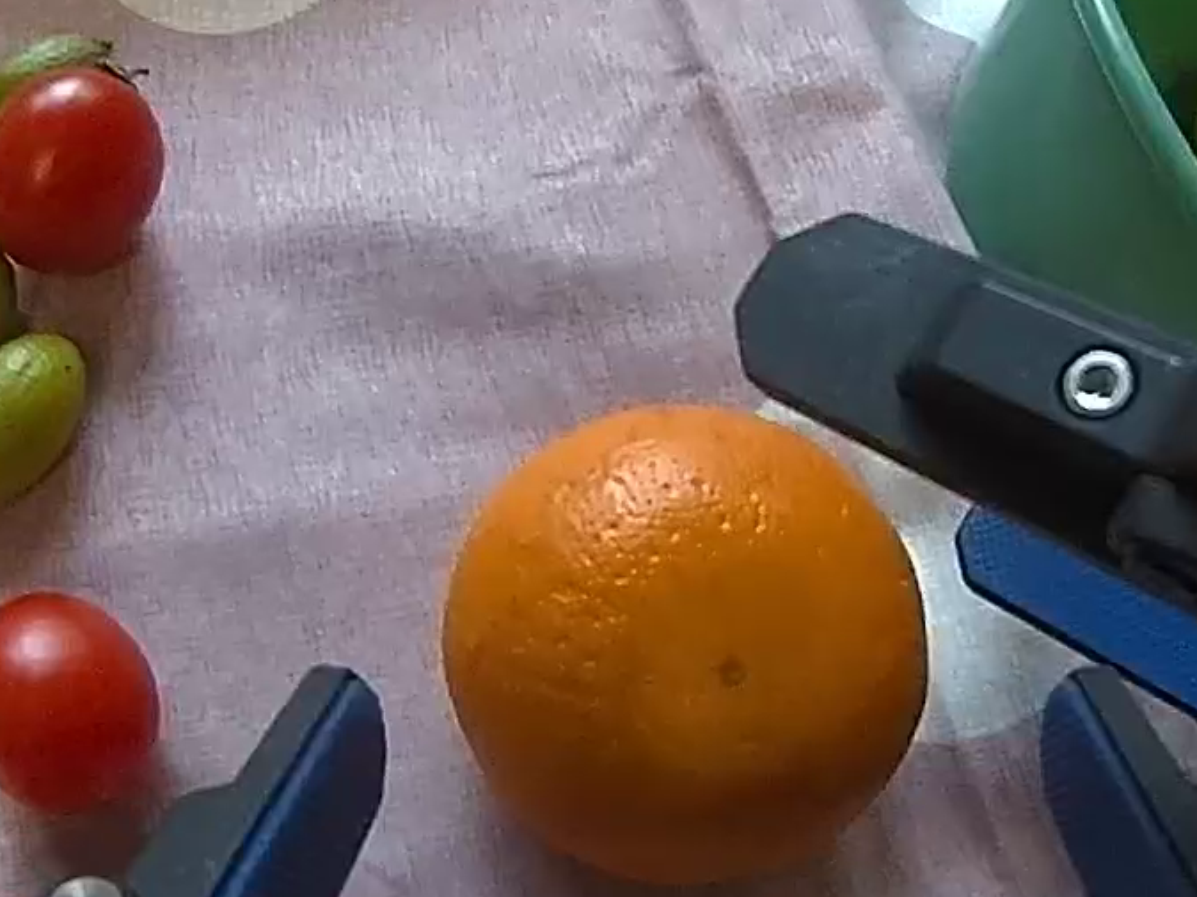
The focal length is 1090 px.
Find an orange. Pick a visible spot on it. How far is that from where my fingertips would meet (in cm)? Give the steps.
Where the fingertips would meet: at (728, 688), depth ≈ 13.1 cm
Orange: at (682, 624), depth ≈ 12.0 cm
Ahead = object depth - fingertip depth = 12.0 - 13.1 = -1.1 cm
Right of the fingertips ≈ -0.5 cm
Down from the fingertips ≈ -1.0 cm
Straight-line distance = sqrt(ahead^2 + right^2 + down^2) = sqrt((-1.1)^2 + (-0.5)^2 + (-1.0)^2) = 1.6 cm
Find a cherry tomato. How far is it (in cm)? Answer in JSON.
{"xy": [70, 167], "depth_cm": 13.9}
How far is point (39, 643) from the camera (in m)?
0.114
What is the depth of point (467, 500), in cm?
16.7
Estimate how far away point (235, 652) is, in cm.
14.3
